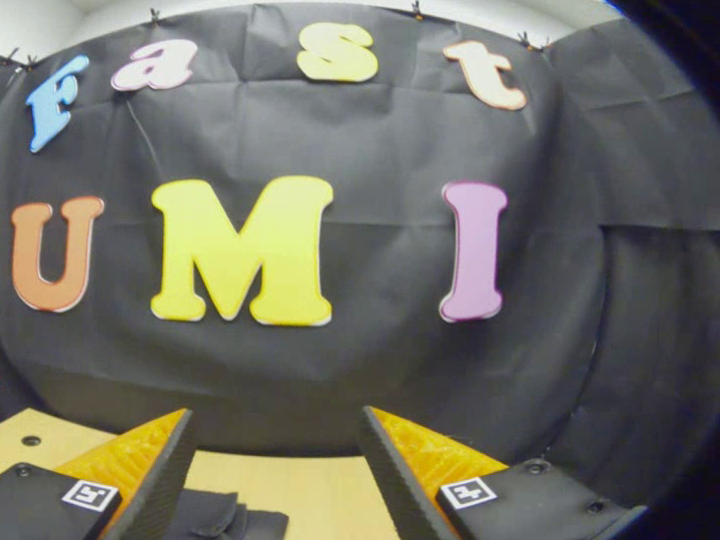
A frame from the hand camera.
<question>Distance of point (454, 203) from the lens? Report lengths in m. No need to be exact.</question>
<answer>roughly 0.65 meters</answer>
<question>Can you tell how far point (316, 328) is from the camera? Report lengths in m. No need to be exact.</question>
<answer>roughly 0.59 meters</answer>
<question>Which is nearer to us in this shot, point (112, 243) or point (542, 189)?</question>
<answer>point (112, 243)</answer>
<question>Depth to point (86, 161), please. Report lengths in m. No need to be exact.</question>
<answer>roughly 0.52 meters</answer>
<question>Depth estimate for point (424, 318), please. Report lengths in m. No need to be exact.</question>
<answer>roughly 0.63 meters</answer>
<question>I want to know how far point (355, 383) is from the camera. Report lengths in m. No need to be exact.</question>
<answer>roughly 0.61 meters</answer>
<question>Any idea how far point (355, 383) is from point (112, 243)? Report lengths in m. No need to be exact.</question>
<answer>roughly 0.62 meters</answer>
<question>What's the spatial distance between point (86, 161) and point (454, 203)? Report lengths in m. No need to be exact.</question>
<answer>roughly 0.85 meters</answer>
